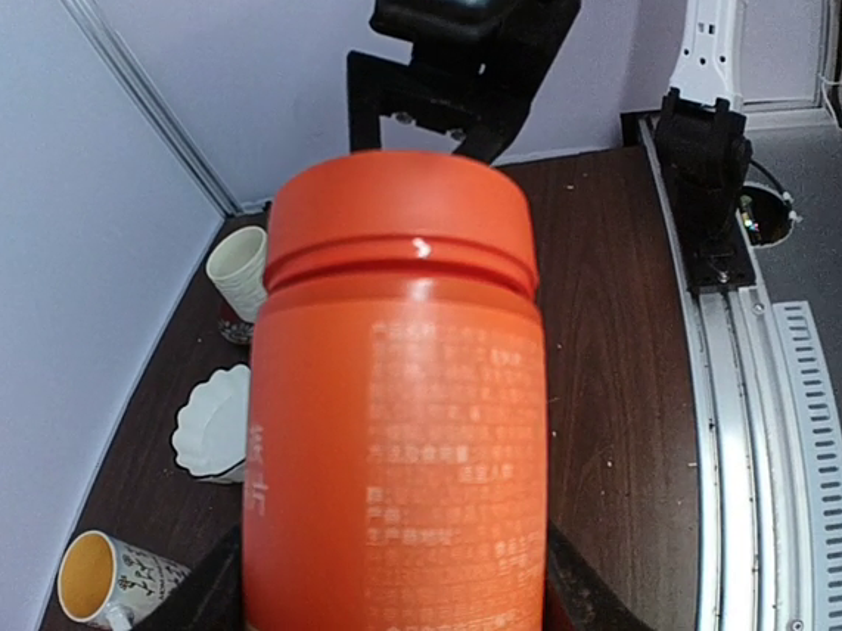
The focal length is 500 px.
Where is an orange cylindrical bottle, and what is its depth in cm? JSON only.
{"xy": [395, 484], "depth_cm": 6.0}
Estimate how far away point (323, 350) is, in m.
0.067
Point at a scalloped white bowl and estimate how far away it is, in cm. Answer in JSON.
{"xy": [210, 440], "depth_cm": 52.4}
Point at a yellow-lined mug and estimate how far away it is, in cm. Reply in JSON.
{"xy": [114, 583], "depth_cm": 31.6}
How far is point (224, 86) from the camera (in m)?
0.721
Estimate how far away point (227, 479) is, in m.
0.469
